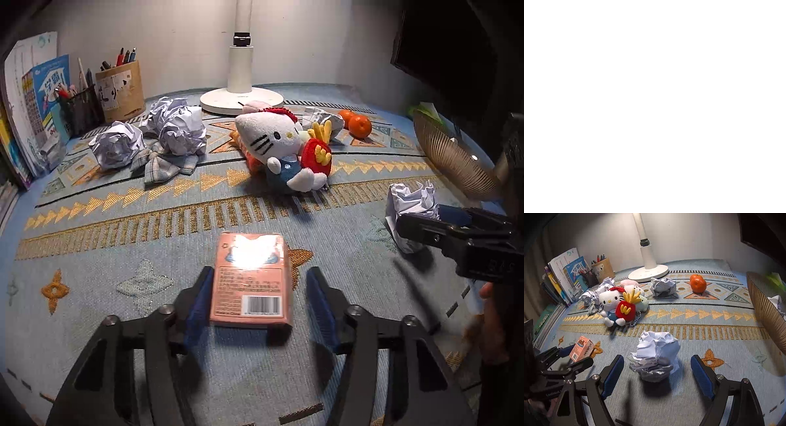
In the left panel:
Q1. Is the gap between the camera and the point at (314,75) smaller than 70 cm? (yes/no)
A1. Yes.

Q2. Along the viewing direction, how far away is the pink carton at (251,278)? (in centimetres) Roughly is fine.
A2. About 11 cm from the camera.

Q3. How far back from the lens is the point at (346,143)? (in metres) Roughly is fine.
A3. The camera is 0.27 m from the point at (346,143).

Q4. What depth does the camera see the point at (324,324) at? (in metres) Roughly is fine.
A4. Roughly 0.08 m from the viewpoint.

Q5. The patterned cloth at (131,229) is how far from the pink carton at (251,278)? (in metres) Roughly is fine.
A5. About 0.11 m.

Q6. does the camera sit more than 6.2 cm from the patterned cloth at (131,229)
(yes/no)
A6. Yes.

